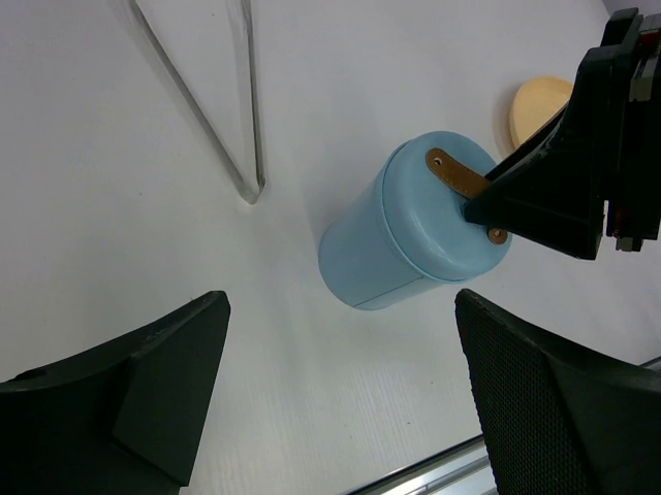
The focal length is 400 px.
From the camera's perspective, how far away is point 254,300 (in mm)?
374

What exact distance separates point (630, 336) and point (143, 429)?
0.608m

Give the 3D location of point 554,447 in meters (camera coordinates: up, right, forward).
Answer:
(-0.040, 0.044, 0.080)

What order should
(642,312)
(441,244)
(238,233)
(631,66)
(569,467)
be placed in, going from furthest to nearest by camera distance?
(642,312) > (238,233) > (441,244) > (631,66) > (569,467)

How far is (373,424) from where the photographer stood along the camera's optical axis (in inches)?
14.85

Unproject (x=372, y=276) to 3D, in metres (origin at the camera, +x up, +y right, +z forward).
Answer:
(-0.024, 0.030, 0.332)

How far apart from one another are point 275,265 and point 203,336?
267 mm

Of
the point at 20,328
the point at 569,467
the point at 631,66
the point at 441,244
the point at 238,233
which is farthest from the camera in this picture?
the point at 238,233

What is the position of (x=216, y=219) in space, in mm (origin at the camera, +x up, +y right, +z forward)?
(28, -114, 385)

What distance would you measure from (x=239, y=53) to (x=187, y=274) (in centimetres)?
26.0

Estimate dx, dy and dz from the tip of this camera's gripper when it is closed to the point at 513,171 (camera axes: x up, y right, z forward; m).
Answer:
(0.062, 0.098, 0.075)

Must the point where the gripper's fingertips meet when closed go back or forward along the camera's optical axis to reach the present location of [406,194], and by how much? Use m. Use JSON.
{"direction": "forward", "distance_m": 0.113}

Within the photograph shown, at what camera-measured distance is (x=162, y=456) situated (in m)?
0.097

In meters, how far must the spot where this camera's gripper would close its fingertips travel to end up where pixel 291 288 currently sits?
0.245

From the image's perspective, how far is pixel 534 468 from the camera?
0.290 feet

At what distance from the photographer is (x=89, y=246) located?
13.47 inches

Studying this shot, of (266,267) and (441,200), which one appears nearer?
(441,200)

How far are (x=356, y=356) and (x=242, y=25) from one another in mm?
392

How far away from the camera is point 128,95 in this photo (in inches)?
15.47

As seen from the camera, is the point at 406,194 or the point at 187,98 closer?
the point at 406,194

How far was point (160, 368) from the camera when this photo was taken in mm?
96

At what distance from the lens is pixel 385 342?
1.329 ft

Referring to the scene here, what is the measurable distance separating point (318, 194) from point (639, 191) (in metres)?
0.296

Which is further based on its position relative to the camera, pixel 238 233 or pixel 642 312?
pixel 642 312

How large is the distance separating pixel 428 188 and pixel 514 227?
59 mm

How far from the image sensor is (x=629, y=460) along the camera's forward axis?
61mm

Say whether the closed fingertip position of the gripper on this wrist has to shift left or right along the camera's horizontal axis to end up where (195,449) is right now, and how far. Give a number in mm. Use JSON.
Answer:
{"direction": "left", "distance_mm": 43}
